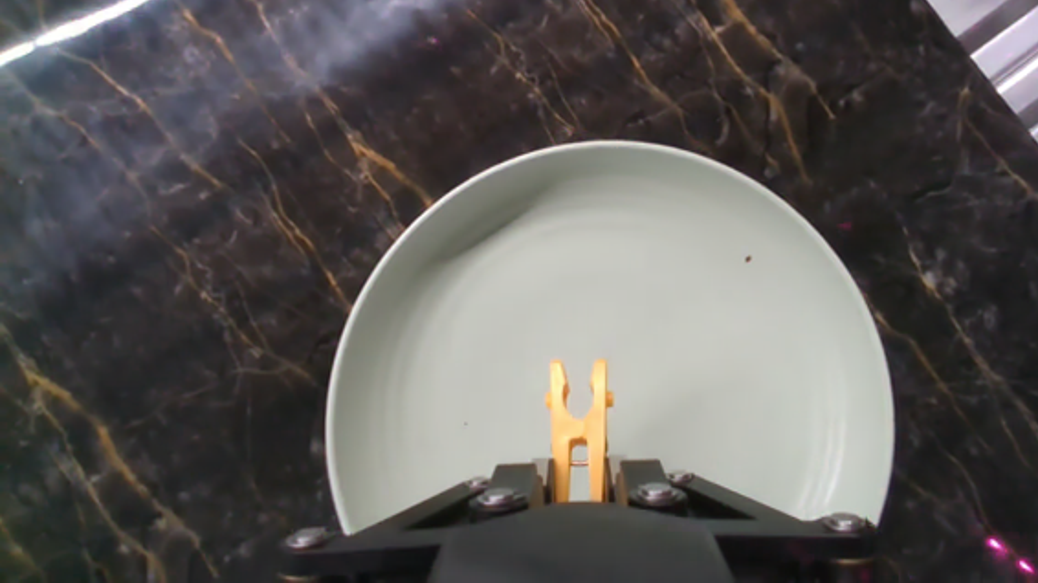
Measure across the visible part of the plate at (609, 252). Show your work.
Physical span ≈ 18.7 cm
Edge pixels: (342, 340), (874, 327)
Span in the image = √((874 - 342)² + (340 - 327)²) = 532 px
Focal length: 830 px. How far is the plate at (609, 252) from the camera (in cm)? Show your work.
Distance = focal length × physical span / span in the image = 830 × 18.7 / 532 = 29.2 cm
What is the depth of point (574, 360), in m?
0.316
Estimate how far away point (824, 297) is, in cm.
30.6
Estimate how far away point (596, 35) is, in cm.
33.2
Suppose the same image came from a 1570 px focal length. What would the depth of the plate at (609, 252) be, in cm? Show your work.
Distance = focal length × physical span / span in the image = 1570 × 18.7 / 532 = 55.2 cm
